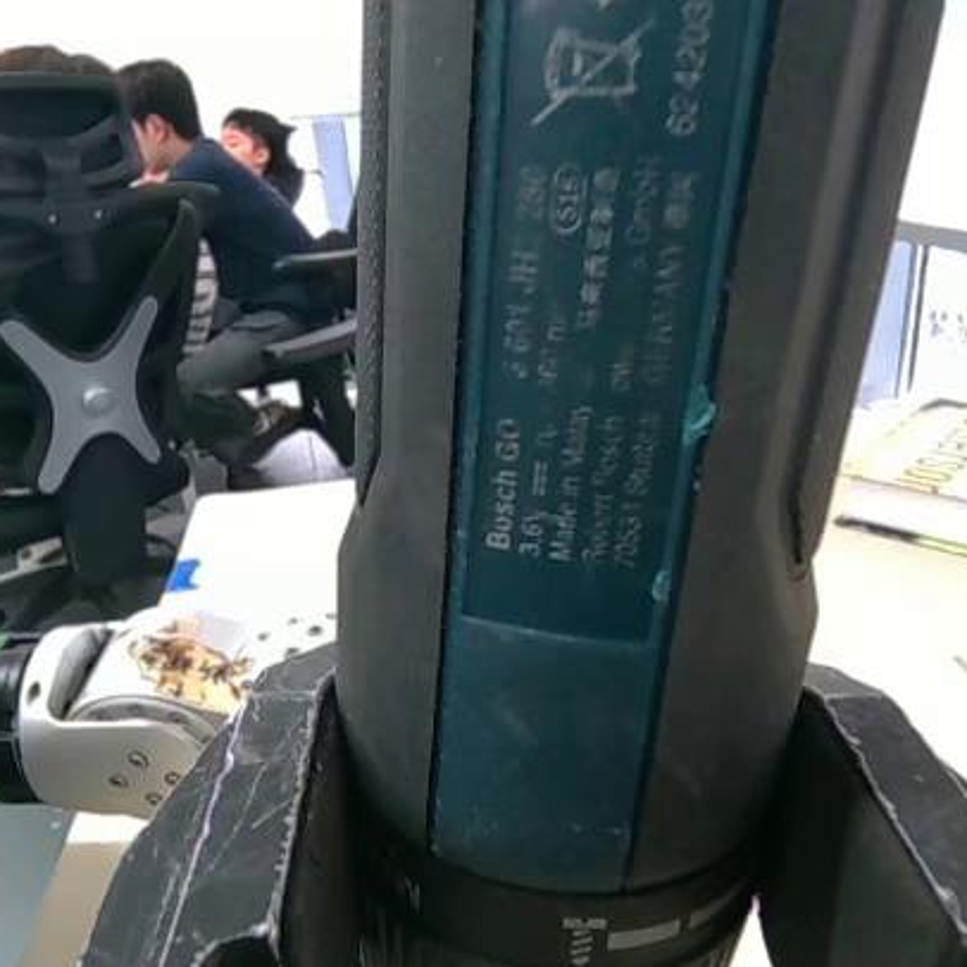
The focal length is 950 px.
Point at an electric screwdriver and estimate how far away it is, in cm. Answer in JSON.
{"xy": [632, 201], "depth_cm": 5.6}
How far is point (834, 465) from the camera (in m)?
0.06
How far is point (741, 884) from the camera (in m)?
0.08
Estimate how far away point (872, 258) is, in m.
0.06
